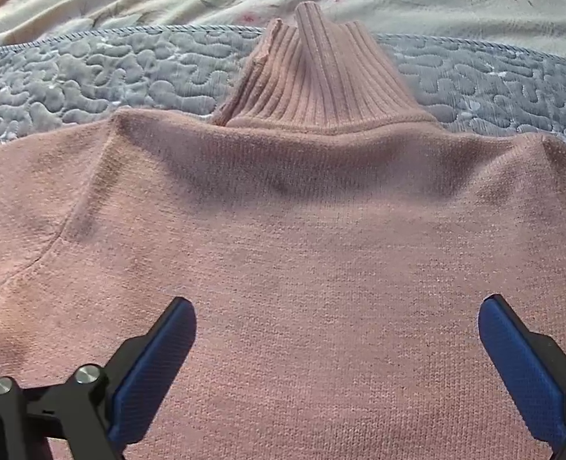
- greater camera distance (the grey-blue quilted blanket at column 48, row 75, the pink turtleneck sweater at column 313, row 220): the grey-blue quilted blanket
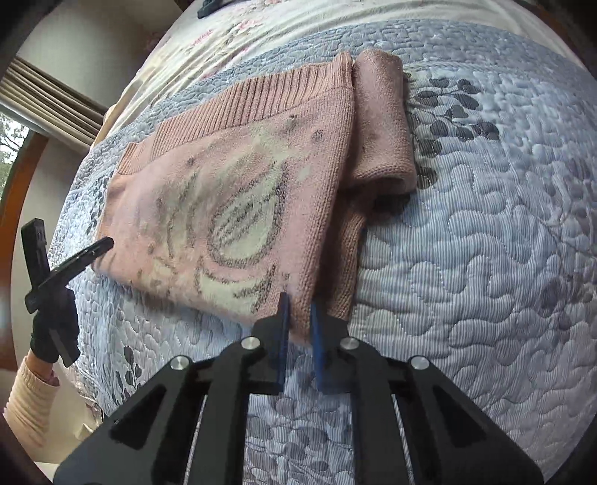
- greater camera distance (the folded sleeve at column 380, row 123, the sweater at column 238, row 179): the sweater
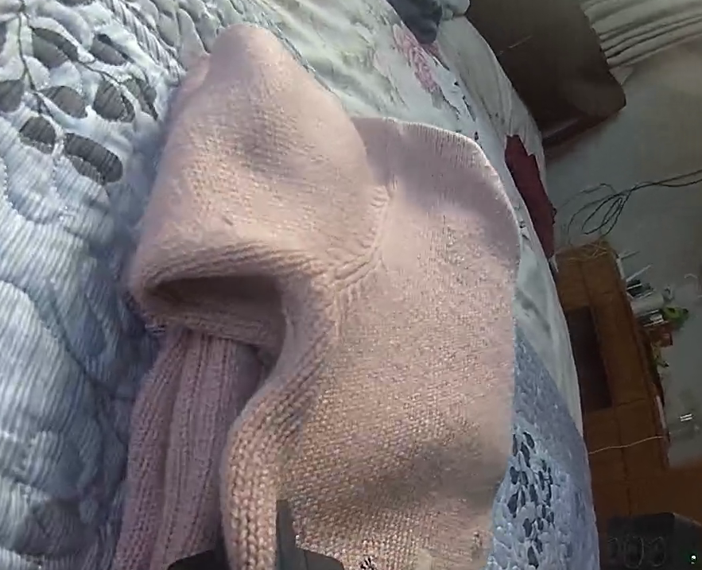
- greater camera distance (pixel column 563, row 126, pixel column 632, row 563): pixel column 563, row 126
